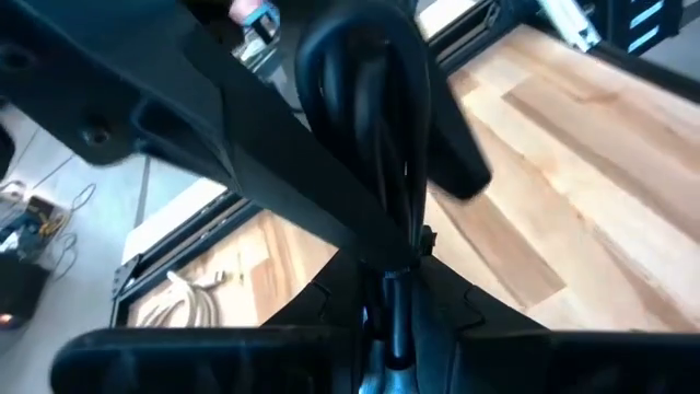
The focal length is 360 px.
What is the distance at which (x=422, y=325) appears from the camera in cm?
7.8

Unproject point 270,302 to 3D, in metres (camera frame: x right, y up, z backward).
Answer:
(-0.100, -0.125, -0.433)

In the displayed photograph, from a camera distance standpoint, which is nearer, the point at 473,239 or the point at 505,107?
the point at 473,239

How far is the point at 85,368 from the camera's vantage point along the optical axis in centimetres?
3.5

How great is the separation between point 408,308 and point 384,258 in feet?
0.062

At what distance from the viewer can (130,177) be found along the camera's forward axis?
3203mm

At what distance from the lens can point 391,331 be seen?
0.283 feet

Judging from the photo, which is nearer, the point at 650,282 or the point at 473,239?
the point at 650,282

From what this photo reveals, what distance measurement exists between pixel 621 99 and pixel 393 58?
0.382 m

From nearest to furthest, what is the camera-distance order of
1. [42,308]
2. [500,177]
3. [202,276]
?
[500,177], [202,276], [42,308]

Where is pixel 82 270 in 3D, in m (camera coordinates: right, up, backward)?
(-2.069, -0.542, -2.686)

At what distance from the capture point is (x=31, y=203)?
362.2cm

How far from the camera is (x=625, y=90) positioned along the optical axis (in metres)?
0.345

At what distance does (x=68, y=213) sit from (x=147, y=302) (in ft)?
12.665

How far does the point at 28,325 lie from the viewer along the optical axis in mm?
2613

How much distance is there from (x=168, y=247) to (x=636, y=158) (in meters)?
0.632

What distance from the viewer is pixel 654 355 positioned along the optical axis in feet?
0.117

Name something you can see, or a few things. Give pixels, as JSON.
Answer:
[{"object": "black cable", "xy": [376, 120]}]
